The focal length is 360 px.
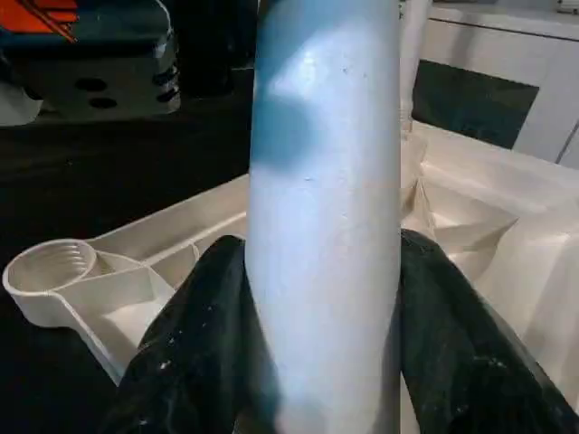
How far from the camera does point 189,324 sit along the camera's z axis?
0.07 metres

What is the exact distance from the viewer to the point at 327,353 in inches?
3.01

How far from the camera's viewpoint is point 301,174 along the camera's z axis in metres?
0.08

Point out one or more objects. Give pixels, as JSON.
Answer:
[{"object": "empty round socket", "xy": [50, 266]}]

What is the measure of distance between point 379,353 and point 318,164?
45mm

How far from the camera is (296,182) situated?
84mm

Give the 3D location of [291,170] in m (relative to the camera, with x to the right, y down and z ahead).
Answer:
(0.000, -0.012, 0.085)

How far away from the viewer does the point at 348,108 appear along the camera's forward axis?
3.32 inches

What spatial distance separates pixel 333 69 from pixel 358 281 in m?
0.05

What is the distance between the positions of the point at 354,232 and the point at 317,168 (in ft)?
0.06

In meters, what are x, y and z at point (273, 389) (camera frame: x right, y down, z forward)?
(-0.004, 0.037, 0.079)

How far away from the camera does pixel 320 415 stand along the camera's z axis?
76mm

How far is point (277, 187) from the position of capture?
0.09 m

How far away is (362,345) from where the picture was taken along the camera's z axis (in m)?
0.08

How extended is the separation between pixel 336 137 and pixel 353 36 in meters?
0.03
